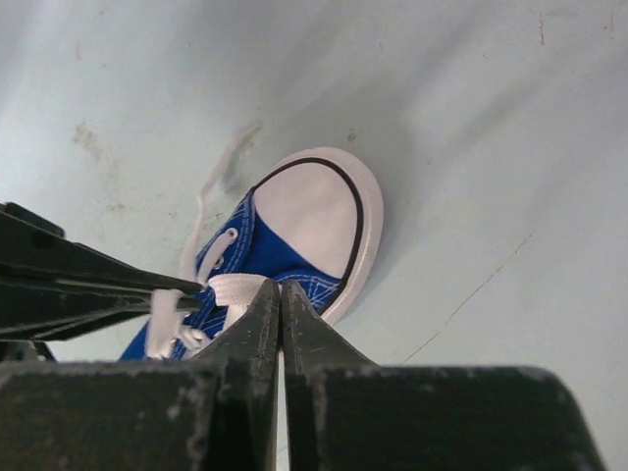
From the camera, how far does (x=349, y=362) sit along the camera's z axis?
3.07 inches

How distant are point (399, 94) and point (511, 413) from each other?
0.233 meters

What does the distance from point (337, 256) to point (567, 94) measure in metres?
0.140

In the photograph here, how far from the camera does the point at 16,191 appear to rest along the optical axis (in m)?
0.357

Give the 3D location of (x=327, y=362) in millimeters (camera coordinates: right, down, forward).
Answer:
(2, 23, 78)

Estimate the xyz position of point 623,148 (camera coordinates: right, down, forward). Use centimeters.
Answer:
(14.8, -4.2, 21.2)

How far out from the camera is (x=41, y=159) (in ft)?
1.124

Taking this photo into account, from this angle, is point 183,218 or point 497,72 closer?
point 497,72

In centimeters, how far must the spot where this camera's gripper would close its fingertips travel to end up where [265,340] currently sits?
5.9

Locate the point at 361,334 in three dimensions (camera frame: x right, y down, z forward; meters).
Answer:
(0.029, 0.061, 0.264)

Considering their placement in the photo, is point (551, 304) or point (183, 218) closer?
point (551, 304)

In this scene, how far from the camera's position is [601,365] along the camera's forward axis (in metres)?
0.224

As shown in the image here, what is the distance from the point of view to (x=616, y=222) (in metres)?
0.216

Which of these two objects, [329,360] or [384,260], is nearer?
[329,360]

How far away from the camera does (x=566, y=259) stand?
225 millimetres

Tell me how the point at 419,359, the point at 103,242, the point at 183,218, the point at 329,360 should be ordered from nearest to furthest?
the point at 329,360 → the point at 419,359 → the point at 183,218 → the point at 103,242

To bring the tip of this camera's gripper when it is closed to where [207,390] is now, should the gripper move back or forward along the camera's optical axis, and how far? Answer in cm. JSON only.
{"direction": "back", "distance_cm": 11.4}

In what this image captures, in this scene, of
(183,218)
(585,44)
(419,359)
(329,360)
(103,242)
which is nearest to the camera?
(329,360)

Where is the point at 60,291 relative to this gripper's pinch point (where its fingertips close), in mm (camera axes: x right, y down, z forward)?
(-92, 5, 16)

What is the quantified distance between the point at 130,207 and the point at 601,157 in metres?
0.299

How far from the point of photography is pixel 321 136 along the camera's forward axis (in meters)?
0.261

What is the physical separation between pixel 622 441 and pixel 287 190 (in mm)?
214

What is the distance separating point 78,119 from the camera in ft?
1.064

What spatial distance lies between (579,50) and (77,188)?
349 millimetres

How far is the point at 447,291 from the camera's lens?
0.245m

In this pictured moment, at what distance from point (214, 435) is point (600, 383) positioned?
25.0 cm

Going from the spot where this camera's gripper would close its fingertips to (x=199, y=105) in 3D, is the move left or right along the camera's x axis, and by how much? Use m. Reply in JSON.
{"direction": "left", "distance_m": 0.067}
